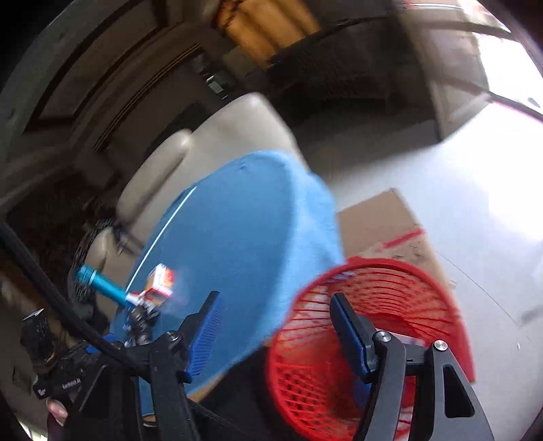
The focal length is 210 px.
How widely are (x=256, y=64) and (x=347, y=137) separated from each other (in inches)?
138.72

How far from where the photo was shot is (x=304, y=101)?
221.1 cm

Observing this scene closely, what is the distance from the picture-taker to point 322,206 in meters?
0.379

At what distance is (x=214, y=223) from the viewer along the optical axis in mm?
481

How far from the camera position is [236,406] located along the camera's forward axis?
21.5 cm

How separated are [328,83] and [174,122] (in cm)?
360.1

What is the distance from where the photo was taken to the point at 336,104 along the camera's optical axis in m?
2.073

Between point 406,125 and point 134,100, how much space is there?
4.996m

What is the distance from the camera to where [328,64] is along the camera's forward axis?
1.384m

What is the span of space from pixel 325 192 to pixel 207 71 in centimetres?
496.3

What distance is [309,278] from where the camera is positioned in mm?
284

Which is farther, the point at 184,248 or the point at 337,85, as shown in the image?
the point at 337,85

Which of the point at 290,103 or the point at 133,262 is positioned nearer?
the point at 133,262

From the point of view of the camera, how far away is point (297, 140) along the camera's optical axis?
204.9cm

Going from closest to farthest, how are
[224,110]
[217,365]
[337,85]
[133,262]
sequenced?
[217,365], [224,110], [133,262], [337,85]

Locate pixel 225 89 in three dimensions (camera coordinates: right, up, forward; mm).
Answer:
(-1124, 3364, 3705)

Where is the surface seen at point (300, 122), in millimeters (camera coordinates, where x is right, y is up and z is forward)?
(321, 1476, 2339)
